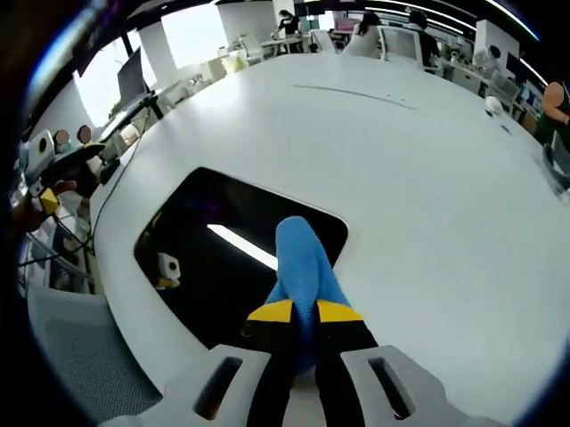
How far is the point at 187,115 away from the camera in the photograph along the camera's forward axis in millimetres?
417

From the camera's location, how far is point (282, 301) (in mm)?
102

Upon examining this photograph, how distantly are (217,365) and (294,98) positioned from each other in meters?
0.419

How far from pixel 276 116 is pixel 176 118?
369 mm

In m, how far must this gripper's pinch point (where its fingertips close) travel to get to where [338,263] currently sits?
0.035

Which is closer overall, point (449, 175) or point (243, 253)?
point (243, 253)

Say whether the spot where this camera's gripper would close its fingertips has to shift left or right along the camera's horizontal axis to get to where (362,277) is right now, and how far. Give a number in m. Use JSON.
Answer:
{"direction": "right", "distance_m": 0.041}

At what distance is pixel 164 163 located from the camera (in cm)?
28.4

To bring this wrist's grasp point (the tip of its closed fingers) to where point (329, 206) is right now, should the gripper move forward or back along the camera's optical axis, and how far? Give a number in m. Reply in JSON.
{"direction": "forward", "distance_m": 0.050}

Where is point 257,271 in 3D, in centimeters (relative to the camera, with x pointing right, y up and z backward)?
(-3.0, -4.4, -14.8)

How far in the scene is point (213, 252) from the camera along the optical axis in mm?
163

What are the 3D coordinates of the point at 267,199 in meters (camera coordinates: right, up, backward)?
(-0.027, 0.018, -0.187)

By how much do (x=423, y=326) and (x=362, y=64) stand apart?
2.673 feet

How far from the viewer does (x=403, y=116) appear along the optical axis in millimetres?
260

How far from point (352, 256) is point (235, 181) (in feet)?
0.494

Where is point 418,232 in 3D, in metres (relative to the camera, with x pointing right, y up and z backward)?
(0.115, -0.014, -0.149)

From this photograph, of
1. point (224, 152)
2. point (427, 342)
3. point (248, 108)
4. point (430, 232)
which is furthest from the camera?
point (248, 108)

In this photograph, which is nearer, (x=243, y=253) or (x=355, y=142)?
(x=243, y=253)

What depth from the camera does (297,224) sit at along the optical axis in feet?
0.473

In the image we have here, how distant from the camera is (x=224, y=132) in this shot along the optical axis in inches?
11.64

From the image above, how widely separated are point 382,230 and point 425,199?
6.9 cm

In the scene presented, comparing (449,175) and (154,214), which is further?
(154,214)

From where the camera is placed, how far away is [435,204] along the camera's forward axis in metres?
0.161

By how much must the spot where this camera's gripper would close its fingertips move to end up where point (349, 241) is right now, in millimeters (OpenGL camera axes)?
(35, 35, -26)

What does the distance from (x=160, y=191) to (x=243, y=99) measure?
303mm

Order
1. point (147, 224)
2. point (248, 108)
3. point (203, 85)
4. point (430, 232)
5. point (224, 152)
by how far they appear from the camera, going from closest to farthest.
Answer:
1. point (430, 232)
2. point (147, 224)
3. point (224, 152)
4. point (248, 108)
5. point (203, 85)

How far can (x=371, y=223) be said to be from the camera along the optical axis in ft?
0.529
